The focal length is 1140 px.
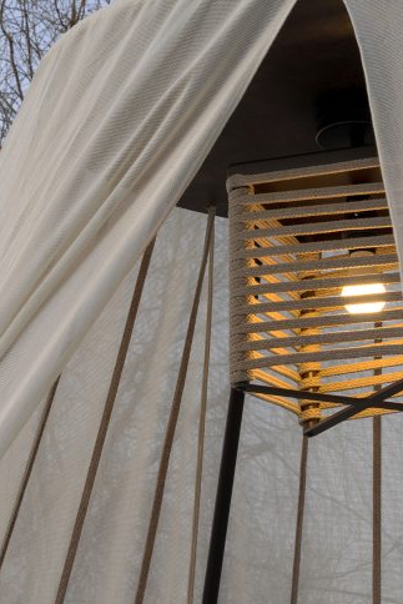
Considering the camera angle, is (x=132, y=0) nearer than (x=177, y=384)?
Yes

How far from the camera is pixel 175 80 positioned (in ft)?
5.88

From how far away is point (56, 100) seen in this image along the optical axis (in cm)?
209

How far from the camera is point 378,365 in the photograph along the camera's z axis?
273cm

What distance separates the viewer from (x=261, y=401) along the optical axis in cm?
333

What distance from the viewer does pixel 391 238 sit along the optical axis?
2.36 metres

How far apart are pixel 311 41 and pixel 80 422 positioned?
50.8 inches

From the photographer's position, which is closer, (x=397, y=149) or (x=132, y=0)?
(x=397, y=149)

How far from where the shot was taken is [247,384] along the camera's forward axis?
2402 mm

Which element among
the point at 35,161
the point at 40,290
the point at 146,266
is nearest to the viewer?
the point at 40,290

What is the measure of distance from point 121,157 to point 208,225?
1.27m

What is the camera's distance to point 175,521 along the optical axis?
3.10 meters

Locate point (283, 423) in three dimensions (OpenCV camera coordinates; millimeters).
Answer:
(237, 350, 3312)

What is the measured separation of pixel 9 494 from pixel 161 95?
52.0 inches

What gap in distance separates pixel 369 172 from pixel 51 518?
4.11ft

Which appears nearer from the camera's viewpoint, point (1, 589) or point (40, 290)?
point (40, 290)

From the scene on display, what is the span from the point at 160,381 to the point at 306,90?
1.02 meters

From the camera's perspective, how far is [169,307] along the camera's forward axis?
3.05 m

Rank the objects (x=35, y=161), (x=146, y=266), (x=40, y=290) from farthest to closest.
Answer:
(x=146, y=266)
(x=35, y=161)
(x=40, y=290)

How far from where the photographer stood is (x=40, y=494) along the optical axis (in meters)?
2.94

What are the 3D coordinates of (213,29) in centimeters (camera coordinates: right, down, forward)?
(2, -44, 183)

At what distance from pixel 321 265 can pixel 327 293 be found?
295 millimetres

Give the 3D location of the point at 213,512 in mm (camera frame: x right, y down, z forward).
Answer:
(32, 542, 2975)
